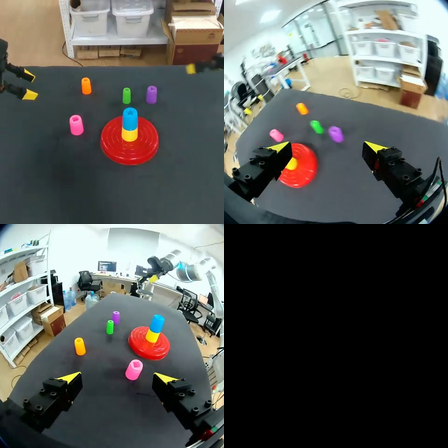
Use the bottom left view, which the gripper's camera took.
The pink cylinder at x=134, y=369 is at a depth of 9.4 in.
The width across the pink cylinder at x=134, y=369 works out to 1.5 in.
